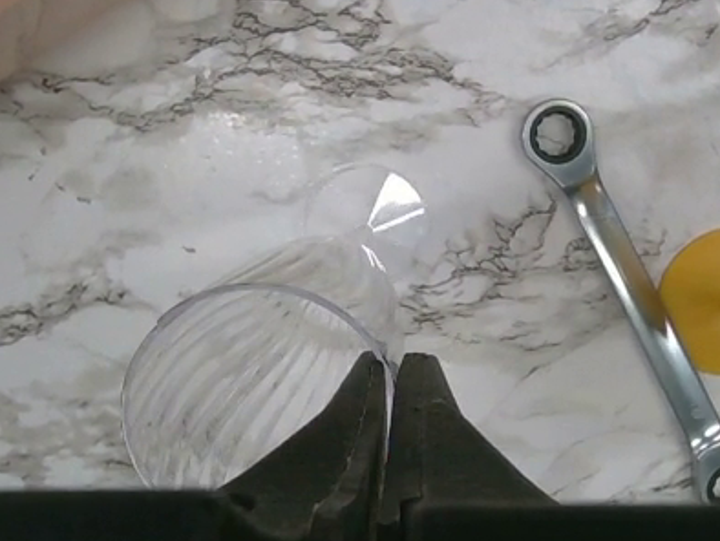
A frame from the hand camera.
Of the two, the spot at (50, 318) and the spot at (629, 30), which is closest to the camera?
the spot at (629, 30)
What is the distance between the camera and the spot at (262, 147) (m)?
0.340 m
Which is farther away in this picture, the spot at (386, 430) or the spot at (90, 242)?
the spot at (90, 242)
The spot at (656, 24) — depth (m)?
0.313 m
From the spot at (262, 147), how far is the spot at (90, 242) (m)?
0.096 m
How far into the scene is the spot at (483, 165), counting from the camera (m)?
0.332 m
